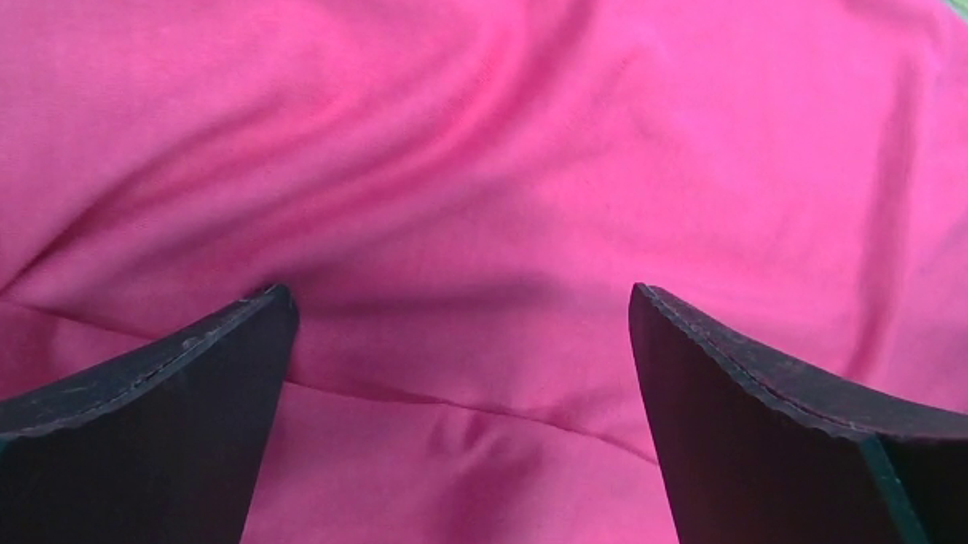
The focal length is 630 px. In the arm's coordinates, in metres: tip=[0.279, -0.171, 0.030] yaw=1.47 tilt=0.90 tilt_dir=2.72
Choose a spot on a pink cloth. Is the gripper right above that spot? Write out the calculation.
Pink cloth: pixel (468, 88)
Going straight down, the gripper lands at: (435, 289)
Offset right in the image ~ 0.008 m
Offset up in the image ~ 0.053 m
Image right, in the arm's axes = (cos(yaw), sin(yaw)) = (cos(1.47), sin(1.47)) = (0.101, 0.995)
Image up, in the arm's axes = (-sin(yaw), cos(yaw)) = (-0.995, 0.101)
Move = offset right * image right + offset up * image up = 0.008 * (0.101, 0.995) + 0.053 * (-0.995, 0.101) = (-0.052, 0.013) m
New position = tip + move = (0.279, -0.171) + (-0.052, 0.013) = (0.227, -0.158) m
Distance to move = sqrt((-0.052)**2 + 0.013**2) = 0.054 m
Lined up (within 0.02 m)? 0.054 >= 0.02, so no
